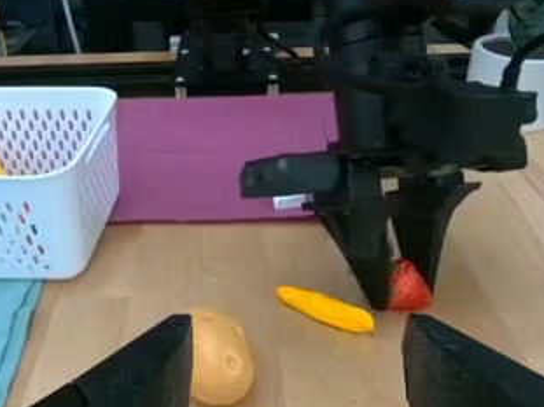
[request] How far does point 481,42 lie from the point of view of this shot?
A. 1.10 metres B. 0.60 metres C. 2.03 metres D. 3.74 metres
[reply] B
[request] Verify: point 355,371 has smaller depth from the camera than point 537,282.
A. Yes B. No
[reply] A
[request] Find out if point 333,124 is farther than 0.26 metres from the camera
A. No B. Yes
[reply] B
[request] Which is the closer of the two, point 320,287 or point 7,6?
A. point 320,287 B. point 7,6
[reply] A
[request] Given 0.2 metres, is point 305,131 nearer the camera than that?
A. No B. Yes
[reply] A
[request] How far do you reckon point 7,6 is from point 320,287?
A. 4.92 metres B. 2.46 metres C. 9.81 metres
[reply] B
